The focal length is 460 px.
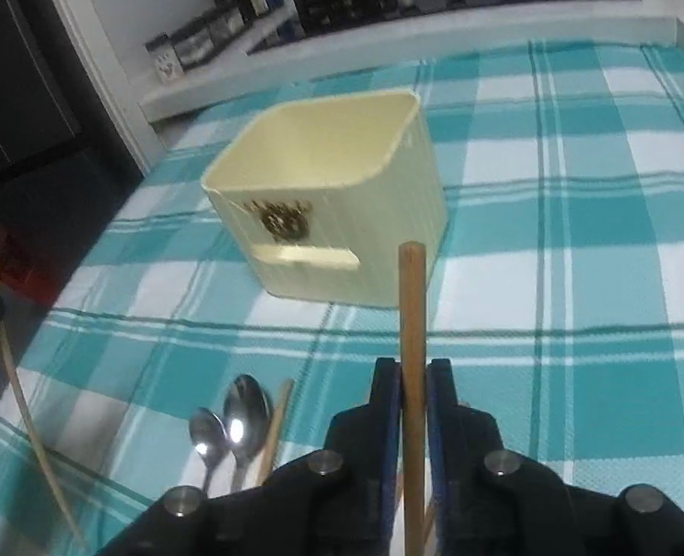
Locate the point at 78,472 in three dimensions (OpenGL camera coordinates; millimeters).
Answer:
(-247, -178, -346)

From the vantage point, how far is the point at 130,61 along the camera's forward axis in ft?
2.738

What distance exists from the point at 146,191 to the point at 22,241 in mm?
1199

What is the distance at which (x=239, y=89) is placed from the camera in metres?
0.792

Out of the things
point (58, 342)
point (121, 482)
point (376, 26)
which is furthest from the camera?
point (376, 26)

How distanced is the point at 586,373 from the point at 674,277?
10.9 centimetres

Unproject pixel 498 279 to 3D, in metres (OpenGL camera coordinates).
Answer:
(0.120, -0.002, -0.342)

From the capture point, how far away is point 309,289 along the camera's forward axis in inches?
15.08

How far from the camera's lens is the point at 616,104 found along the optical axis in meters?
0.443

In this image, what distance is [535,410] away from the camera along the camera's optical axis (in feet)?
0.862

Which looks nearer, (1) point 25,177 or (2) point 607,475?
(2) point 607,475

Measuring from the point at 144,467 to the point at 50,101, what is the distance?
3.038 ft

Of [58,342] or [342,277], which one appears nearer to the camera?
[342,277]

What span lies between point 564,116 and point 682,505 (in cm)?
42.2

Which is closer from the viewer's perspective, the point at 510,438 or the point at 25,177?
the point at 510,438

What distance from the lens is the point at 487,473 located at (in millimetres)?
78

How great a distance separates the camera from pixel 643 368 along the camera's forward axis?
0.248 meters

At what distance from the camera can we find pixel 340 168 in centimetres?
43.0

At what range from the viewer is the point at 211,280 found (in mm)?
462

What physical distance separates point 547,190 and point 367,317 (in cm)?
20.1

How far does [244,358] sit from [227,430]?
76mm

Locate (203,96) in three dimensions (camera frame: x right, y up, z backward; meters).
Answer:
(-0.279, 0.344, -0.823)

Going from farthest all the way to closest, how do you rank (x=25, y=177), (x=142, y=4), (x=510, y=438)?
(x=25, y=177) → (x=142, y=4) → (x=510, y=438)
